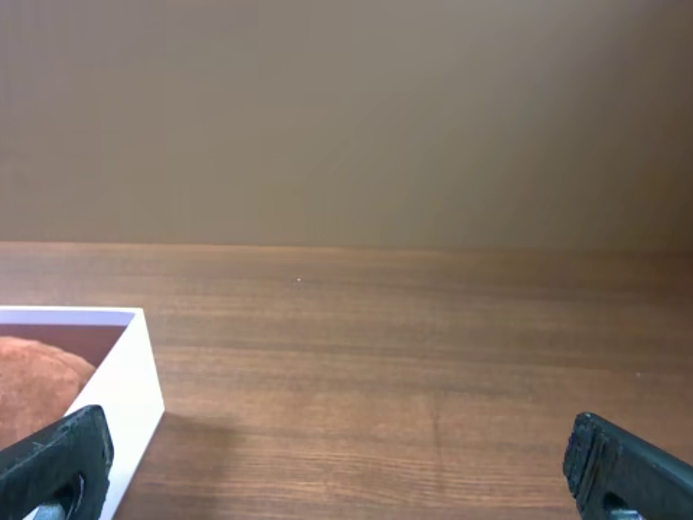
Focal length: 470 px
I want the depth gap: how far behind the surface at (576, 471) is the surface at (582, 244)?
53.8 centimeters

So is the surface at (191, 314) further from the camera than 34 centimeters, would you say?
yes

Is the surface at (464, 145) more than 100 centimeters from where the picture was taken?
no

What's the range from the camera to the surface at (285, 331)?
45.3 centimeters

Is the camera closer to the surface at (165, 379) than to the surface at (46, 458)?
no

